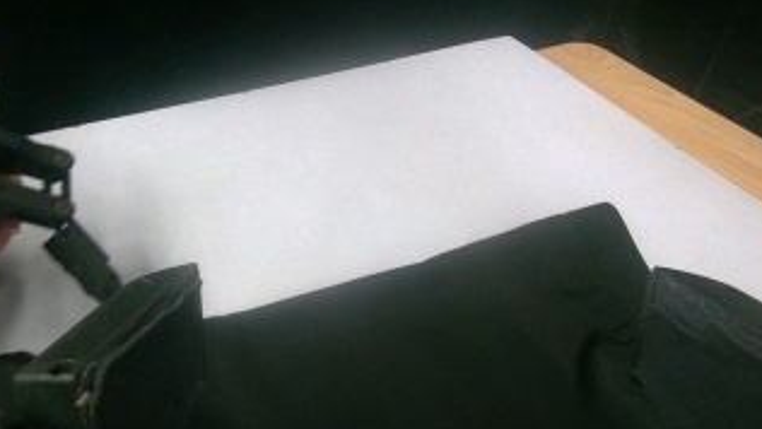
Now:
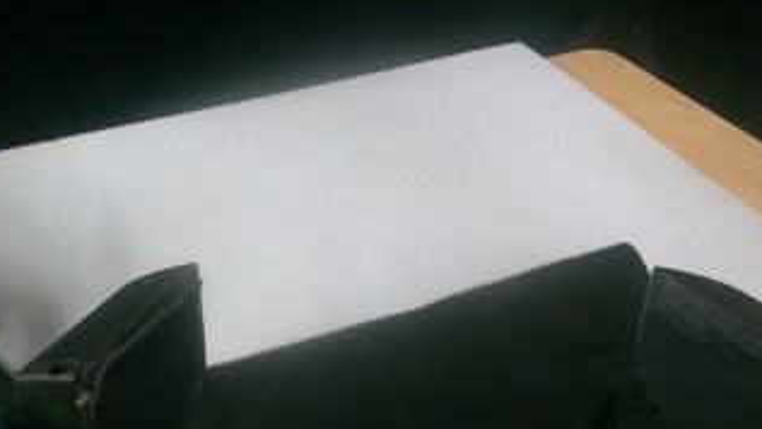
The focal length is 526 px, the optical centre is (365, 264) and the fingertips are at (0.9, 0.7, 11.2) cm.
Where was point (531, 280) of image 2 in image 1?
[520, 236]
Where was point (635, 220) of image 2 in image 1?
[616, 186]
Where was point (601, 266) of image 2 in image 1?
[584, 222]
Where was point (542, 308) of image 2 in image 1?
[531, 259]
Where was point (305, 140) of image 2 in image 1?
[311, 123]
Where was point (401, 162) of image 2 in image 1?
[401, 140]
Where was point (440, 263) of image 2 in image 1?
[436, 225]
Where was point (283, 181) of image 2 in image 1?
[292, 158]
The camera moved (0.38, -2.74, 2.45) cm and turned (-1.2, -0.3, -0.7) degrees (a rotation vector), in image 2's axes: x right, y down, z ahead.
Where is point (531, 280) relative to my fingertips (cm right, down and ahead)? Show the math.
In image 1: (520, 236)
Lens distortion: small
With the camera's turn undone = (520, 236) rotated by (1.2, 0.3, 0.7) degrees = (524, 227)
Parallax in y = 227 - 280 = -53 px
Pixels from centre = 227 - 264 = -37 px
Depth = (focal length · move down - pixels from centre · move ahead) / parallax = (526 · (-2.74) - (-37) · 2.45) / (-53) = (-1441.24 - (-90.65)) / (-53) = -1350.59 / (-53) = 25.5 cm
Right of the camera = (x - centre x) · depth / focal length = (531 - 365) · 25.5 / 526 = 8.0 cm
Down from the camera = (y - centre y) · depth / focal length = (280 - 264) · 25.5 / 526 = 0.8 cm
From the fingertips = (right, down, depth) - fingertips = (8.0, 0.8, 25.5) - (0.9, 0.7, 11.2) = (7.1, 0.1, 14.3) cm
Would closing now pinch that exact spot? no
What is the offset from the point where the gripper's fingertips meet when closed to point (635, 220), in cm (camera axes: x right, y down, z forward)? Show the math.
In image 1: (616, 186)
Lens distortion: small
With the camera's turn undone = (616, 186) rotated by (1.2, 0.3, 0.7) degrees = (621, 178)
Parallax in y = 178 - 220 = -42 px
Pixels from centre = 178 - 264 = -86 px
Depth = (focal length · move down - pixels from centre · move ahead) / parallax = (526 · (-2.74) - (-86) · 2.45) / (-42) = (-1441.24 - (-210.7)) / (-42) = -1230.54 / (-42) = 29.3 cm
Right of the camera = (x - centre x) · depth / focal length = (635 - 365) · 29.3 / 526 = 15.0 cm
Down from the camera = (y - centre y) · depth / focal length = (220 - 264) · 29.3 / 526 = -2.5 cm
From the fingertips = (right, down, depth) - fingertips = (15.0, -2.5, 29.3) - (0.9, 0.7, 11.2) = (14.1, -3.2, 18.1) cm
Would closing now pinch that exact spot? no
